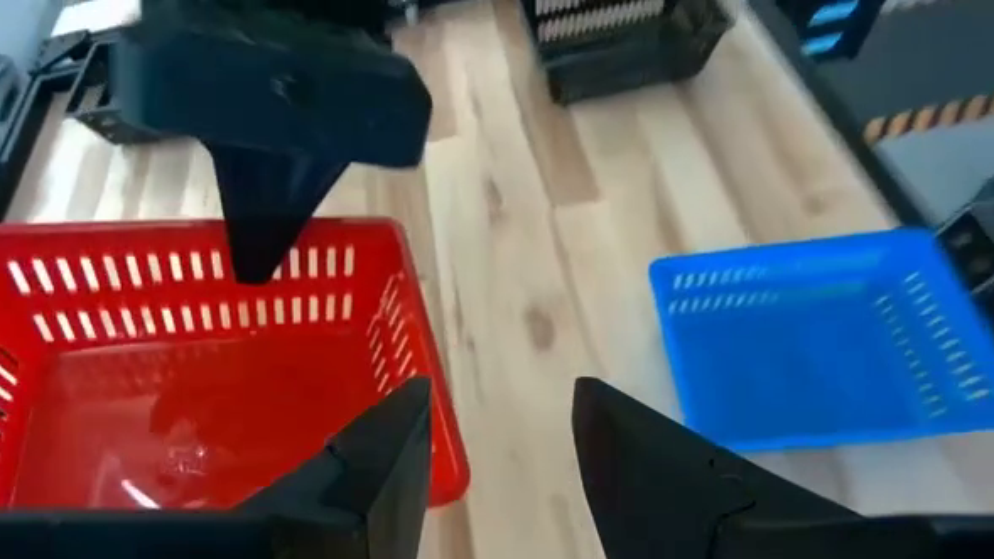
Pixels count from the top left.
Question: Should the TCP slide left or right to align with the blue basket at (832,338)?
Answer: Right.

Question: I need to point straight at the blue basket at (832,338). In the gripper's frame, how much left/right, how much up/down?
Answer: Right by 21.9 centimetres / down by 7.7 centimetres.

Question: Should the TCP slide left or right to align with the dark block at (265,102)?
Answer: Left.

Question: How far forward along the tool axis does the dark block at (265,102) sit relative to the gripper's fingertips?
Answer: ~5.8 centimetres.

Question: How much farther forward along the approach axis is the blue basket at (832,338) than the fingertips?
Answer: ~21.5 centimetres.

